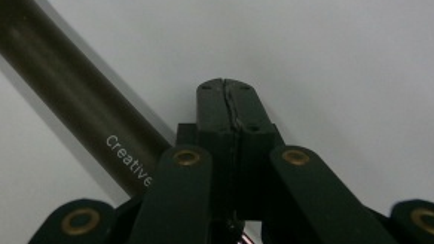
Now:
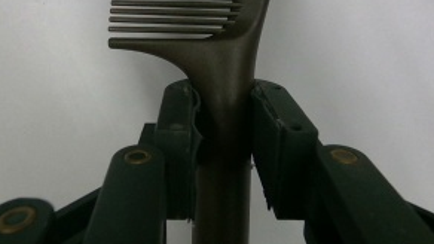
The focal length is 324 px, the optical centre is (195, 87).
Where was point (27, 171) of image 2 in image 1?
out of view
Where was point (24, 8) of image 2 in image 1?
out of view
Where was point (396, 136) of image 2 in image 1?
[279, 66]
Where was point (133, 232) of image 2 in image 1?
on the gripper
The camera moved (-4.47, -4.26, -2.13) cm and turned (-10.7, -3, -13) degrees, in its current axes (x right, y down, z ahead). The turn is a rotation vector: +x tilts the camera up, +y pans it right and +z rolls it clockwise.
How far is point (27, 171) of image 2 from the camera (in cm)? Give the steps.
Match in image 1: out of view, so can't triangulate
Depth by eye: about 12.5 cm
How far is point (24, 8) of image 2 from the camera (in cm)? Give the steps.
Match in image 1: out of view, so can't triangulate
Depth by eye: about 12.5 cm
